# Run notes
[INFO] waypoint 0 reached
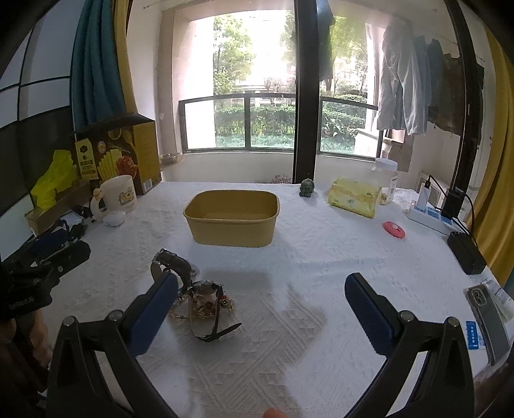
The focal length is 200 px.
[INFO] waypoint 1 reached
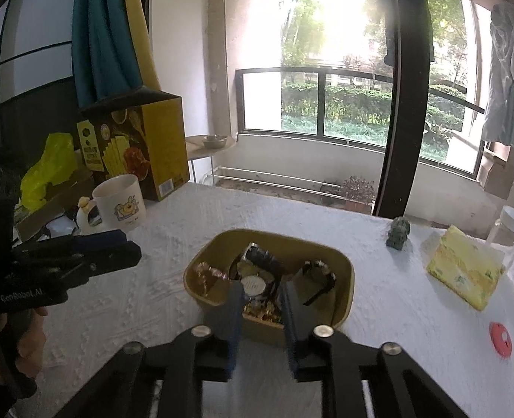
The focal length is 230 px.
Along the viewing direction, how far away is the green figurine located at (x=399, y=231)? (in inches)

About 11.9 inches.

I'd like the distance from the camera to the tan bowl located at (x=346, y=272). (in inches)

About 8.8 inches.

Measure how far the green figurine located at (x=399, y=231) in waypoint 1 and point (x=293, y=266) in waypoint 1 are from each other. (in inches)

About 7.1 inches.

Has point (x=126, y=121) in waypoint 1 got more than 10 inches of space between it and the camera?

Yes.

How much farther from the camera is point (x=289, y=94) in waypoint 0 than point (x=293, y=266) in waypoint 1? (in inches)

58.0 inches.

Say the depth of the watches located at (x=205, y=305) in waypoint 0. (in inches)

About 8.5 inches.

